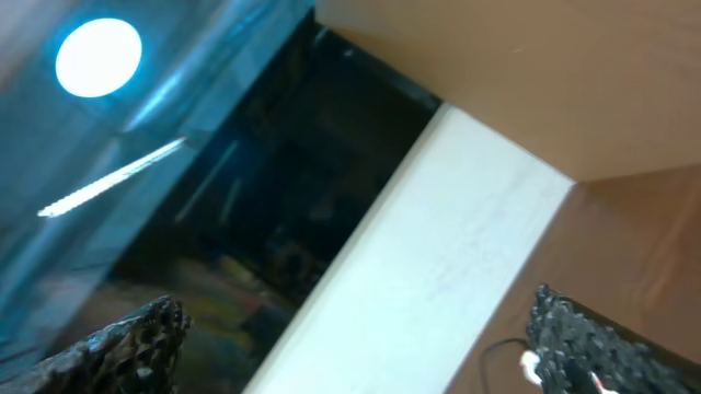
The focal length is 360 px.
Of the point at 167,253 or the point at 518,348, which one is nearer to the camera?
the point at 518,348

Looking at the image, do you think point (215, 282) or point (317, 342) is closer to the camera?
point (317, 342)

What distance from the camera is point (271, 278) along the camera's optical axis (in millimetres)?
2825

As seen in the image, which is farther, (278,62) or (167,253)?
(278,62)

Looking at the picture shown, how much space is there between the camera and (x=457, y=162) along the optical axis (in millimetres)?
883

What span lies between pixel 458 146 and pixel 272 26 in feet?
8.861

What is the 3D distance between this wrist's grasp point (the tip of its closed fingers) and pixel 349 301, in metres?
0.768

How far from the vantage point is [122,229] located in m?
2.834

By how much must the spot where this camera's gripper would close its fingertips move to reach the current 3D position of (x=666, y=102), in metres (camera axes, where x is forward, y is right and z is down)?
(0.444, 0.489, -0.177)

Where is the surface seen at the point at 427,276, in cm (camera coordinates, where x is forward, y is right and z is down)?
(84.9, 19.3, 19.4)

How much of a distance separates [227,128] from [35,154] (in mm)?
1280

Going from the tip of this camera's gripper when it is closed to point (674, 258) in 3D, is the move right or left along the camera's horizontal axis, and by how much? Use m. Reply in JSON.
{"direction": "right", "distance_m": 0.491}

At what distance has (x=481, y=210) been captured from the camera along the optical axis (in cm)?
87.4

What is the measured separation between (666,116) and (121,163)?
3.165 m

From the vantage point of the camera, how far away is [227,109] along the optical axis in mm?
2963

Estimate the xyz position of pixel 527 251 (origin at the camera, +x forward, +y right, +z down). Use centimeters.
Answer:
(87.2, 44.4, 13.8)

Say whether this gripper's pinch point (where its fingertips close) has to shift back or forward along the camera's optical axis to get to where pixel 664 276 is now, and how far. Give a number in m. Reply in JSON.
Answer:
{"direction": "forward", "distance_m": 0.428}

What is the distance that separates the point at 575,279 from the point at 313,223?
90.98 inches

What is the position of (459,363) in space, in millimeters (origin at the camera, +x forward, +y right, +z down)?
(832, 264, 398)

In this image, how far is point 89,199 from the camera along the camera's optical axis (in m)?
2.717

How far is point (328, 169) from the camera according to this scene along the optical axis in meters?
2.909

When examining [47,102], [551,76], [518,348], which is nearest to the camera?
[551,76]

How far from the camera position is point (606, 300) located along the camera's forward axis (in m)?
0.587

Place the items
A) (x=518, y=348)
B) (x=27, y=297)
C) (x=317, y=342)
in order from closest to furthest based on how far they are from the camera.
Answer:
(x=518, y=348) < (x=317, y=342) < (x=27, y=297)

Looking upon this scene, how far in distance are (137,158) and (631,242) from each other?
3122 mm

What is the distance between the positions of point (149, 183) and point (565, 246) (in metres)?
2.966

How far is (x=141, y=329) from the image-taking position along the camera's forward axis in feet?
0.258
